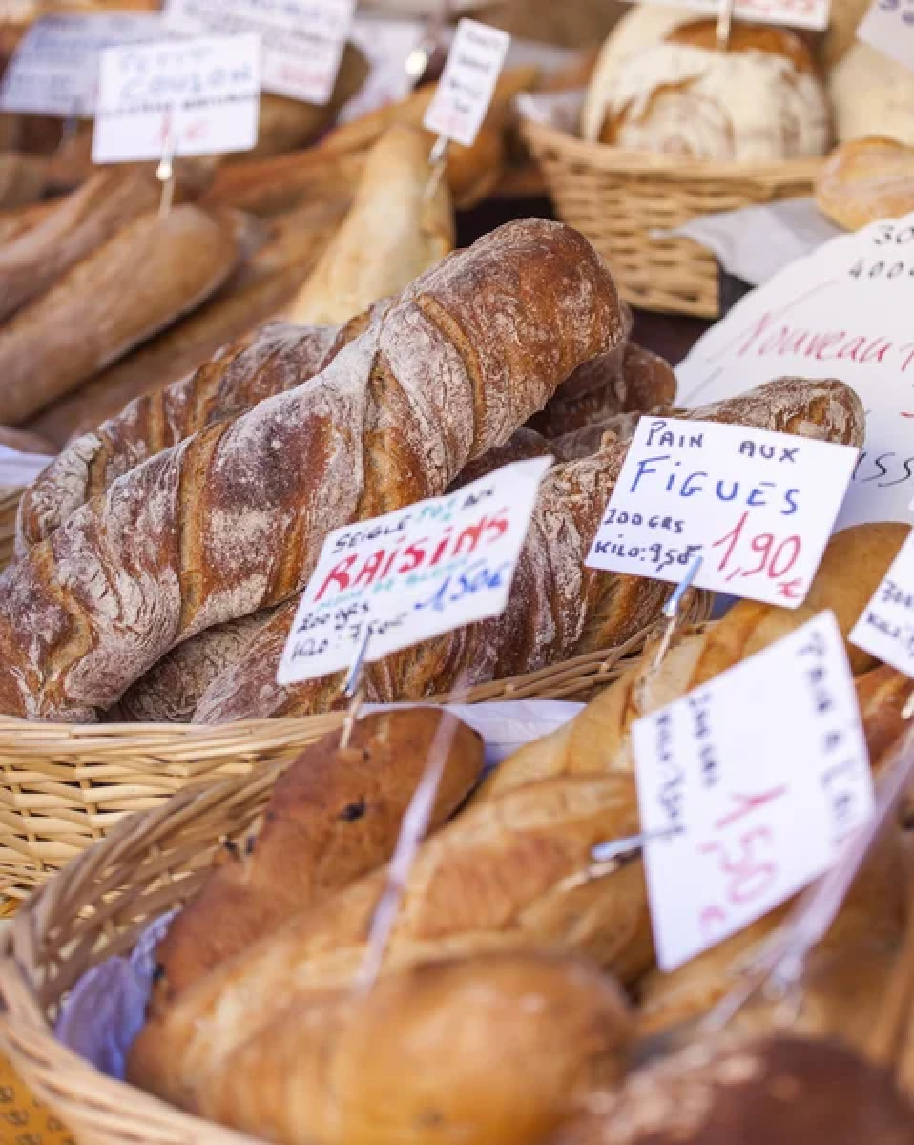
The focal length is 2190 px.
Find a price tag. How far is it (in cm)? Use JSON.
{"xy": [750, 789], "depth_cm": 72.9}
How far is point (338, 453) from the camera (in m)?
0.933
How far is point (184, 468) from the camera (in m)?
0.942
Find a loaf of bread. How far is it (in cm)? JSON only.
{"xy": [539, 590], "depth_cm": 93.9}
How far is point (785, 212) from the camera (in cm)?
122.1
